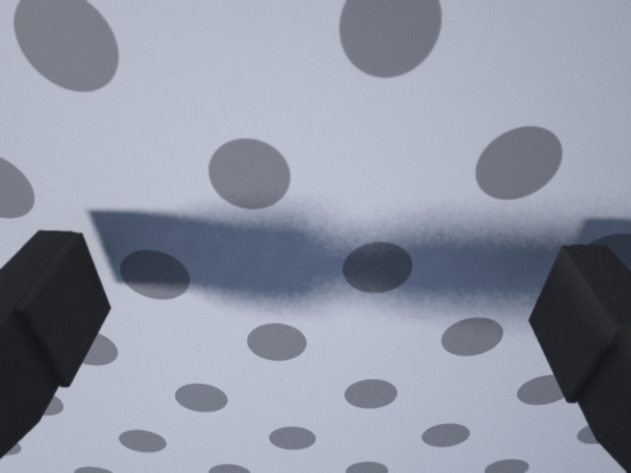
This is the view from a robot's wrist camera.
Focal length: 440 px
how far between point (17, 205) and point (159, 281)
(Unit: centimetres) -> 3.6 centimetres.
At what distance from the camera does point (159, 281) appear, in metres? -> 0.115 metres.
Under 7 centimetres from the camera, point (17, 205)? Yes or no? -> No.
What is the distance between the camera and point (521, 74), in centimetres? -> 8.2 centimetres.
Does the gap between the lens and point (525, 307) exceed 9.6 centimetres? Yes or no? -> Yes.
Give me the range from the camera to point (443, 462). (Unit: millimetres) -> 178 millimetres.
